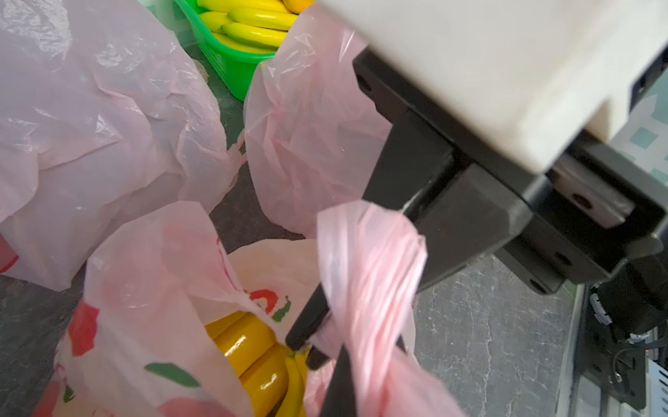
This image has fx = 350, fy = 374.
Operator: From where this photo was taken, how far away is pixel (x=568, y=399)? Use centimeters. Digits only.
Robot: 35.1
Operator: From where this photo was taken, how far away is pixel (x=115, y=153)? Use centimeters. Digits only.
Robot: 26.0
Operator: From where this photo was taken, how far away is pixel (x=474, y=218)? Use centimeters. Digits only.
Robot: 9.2
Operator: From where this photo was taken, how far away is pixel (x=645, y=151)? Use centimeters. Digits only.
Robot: 55.9
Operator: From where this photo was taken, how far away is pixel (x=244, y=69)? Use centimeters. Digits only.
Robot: 48.5
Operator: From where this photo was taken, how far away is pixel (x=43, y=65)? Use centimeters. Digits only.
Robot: 24.4
